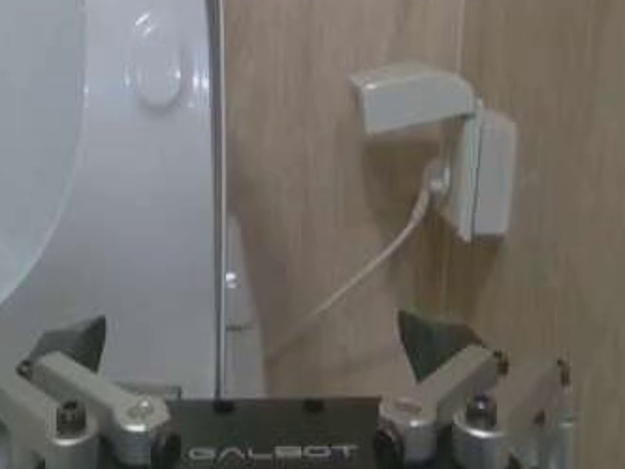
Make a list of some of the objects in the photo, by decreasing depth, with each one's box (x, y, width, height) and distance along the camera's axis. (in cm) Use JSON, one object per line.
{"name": "white power cord", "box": [265, 160, 185, 204], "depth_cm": 61.7}
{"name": "white electrical outlet cover", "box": [442, 109, 40, 132], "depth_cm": 58.5}

